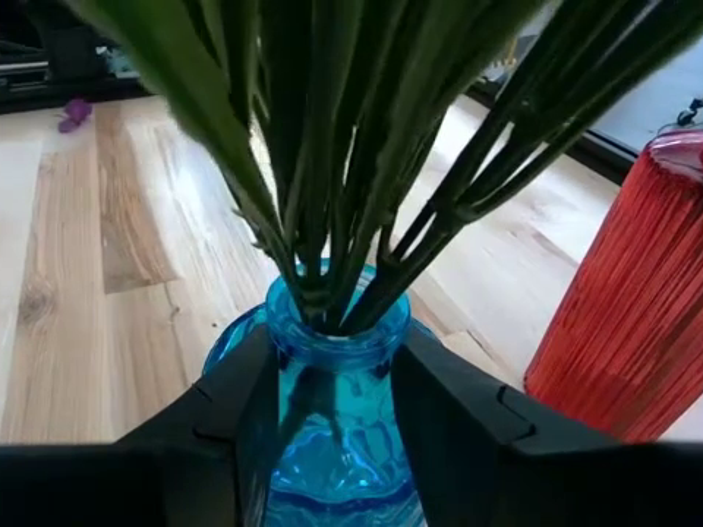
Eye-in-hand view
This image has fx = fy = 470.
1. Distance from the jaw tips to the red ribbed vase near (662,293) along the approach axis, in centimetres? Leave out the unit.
3.4
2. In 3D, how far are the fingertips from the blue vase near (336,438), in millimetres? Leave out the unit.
21
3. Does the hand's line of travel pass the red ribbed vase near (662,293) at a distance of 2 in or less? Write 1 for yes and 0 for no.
0
